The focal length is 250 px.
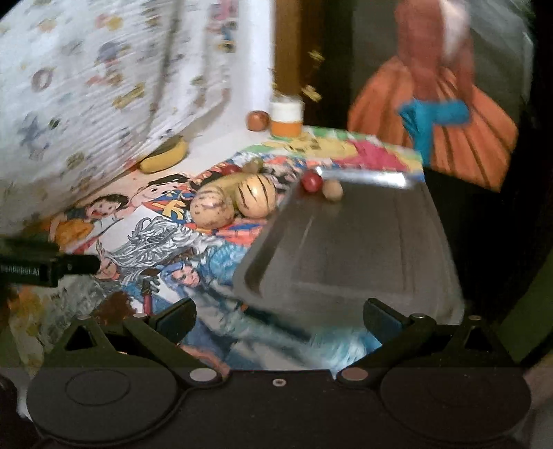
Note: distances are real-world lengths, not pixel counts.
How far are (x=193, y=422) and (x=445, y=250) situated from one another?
272 millimetres

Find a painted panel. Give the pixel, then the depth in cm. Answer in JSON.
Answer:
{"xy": [435, 103], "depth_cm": 62.7}

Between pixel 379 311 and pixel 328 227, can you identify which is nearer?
pixel 379 311

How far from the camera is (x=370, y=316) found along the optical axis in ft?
0.36

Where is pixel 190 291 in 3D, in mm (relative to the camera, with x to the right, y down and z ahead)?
(-79, 47, 217)

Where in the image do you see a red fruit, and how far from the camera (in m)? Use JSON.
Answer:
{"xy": [311, 181], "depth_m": 0.365}

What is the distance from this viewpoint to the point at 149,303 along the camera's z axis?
0.20 meters

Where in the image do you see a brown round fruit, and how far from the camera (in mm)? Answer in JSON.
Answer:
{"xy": [257, 120], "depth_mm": 648}

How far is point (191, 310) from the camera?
11.1 cm

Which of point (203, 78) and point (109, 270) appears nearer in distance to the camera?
point (109, 270)

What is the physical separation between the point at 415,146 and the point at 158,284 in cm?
84.7

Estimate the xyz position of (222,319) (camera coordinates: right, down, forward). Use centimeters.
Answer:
(-4.6, 6.6, 20.0)

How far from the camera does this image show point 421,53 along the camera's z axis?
21.86 inches

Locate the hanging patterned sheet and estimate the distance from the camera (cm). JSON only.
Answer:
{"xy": [103, 86], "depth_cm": 28.9}

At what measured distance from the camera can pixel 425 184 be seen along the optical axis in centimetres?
34.9

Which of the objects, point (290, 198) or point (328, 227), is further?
point (290, 198)

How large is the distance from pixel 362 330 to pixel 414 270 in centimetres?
9.1

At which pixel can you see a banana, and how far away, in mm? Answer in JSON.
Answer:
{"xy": [165, 157], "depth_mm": 458}

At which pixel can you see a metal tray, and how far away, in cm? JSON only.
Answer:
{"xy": [363, 249], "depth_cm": 26.4}

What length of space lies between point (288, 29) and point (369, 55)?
288mm

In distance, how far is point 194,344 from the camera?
0.582 feet

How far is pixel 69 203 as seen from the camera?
0.32m

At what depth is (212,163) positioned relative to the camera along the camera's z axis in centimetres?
48.1
